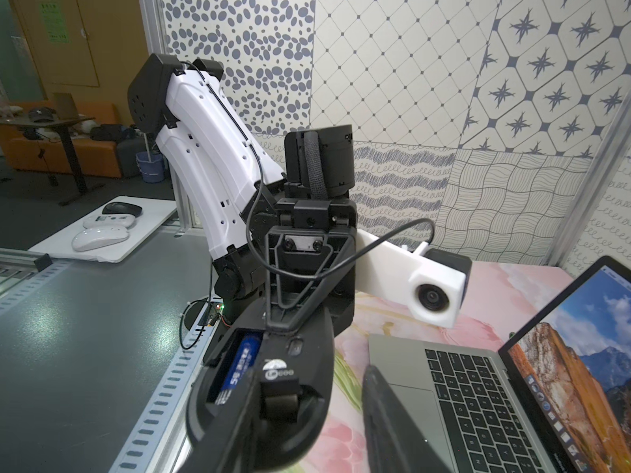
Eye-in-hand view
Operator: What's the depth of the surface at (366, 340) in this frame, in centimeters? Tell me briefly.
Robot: Approximately 47.4 cm.
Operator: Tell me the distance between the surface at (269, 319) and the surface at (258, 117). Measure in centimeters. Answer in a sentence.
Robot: I'd say 59.1 cm.
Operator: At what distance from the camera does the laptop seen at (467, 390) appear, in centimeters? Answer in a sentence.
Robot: Its depth is about 40.0 cm.
